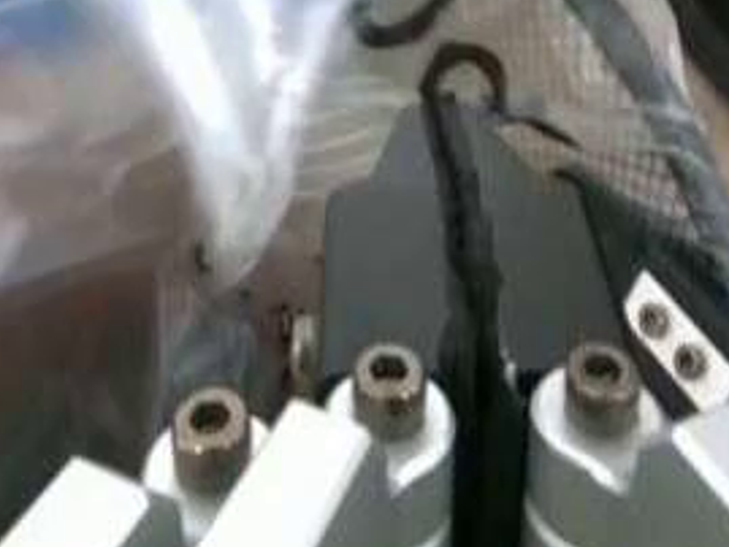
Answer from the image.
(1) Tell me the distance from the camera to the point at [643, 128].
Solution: approx. 20.7 centimetres
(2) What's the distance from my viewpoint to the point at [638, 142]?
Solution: approx. 20.8 centimetres
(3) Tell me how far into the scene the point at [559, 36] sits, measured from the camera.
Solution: approx. 20.9 centimetres
